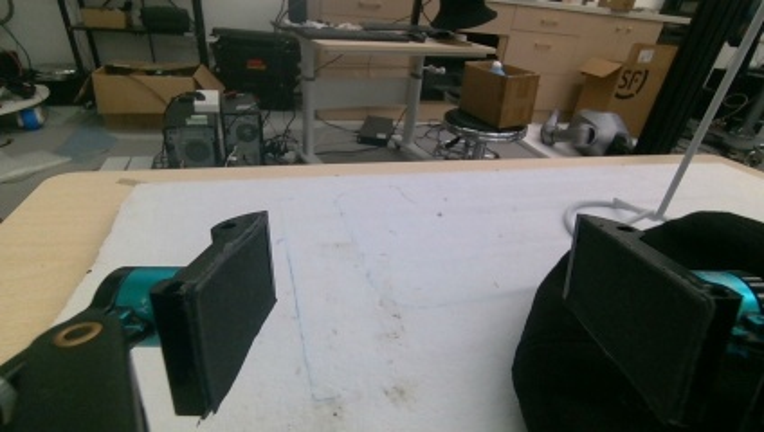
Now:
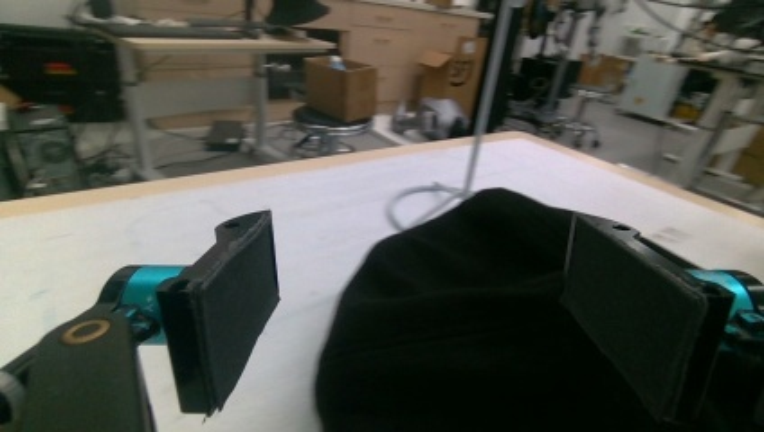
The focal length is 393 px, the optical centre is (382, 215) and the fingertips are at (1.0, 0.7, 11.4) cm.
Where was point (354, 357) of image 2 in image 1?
[563, 347]
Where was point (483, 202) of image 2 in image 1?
[702, 224]
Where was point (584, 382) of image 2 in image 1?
out of view
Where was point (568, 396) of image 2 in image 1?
out of view
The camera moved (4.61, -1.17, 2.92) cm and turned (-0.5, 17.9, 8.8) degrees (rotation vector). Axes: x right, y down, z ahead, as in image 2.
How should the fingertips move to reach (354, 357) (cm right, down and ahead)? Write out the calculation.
In image 1: (563, 347)
Lens distortion: small
Without the rotation = (563, 347) rotated by (0.5, -17.9, -8.8) degrees = (445, 314)
Shift in x = 445 - 354 = 91 px
Pixels from centre = 445 - 382 = 63 px
Depth = (focal length · move right - pixels from centre · move ahead) / shift = (393 · 4.61 - 63 · 2.92) / 91 = (1811.73 - 183.96) / 91 = 1627.77 / 91 = 17.9 cm
Right of the camera = (x - centre x) · depth / focal length = (354 - 382) · 17.9 / 393 = -1.3 cm
Down from the camera = (y - centre y) · depth / focal length = (357 - 215) · 17.9 / 393 = 6.5 cm
Offset = (right, down, depth) - fingertips = (-1.3, 6.5, 17.9) - (1.0, 0.7, 11.4) = (-2.3, 5.8, 6.5) cm
Between the fingers? no
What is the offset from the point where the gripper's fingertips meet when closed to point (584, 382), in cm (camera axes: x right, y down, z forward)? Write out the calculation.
In image 1: out of view, so can't triangulate
Depth ≈ 15.1 cm
Right of the camera ≈ 7.9 cm
Down from the camera ≈ 6.5 cm
Offset = (right, down, depth) - fingertips = (7.9, 6.5, 15.1) - (1.0, 0.7, 11.4) = (6.9, 5.8, 3.7) cm
Between the fingers? no
